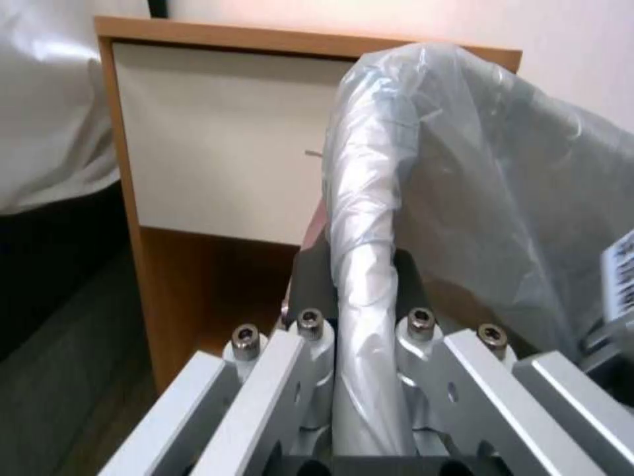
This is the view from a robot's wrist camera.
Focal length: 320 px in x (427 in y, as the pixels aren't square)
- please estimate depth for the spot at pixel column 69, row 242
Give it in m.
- Around 0.414 m.
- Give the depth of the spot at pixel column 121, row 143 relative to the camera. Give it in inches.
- The camera is 13.4 in from the spot at pixel column 121, row 143.
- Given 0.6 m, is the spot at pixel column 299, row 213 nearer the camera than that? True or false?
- True.
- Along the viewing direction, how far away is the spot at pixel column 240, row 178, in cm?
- Somewhere near 33.7 cm.
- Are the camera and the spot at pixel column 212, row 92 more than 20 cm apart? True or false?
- True.
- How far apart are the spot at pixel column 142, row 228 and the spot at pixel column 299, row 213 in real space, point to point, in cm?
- Just about 19.6 cm.
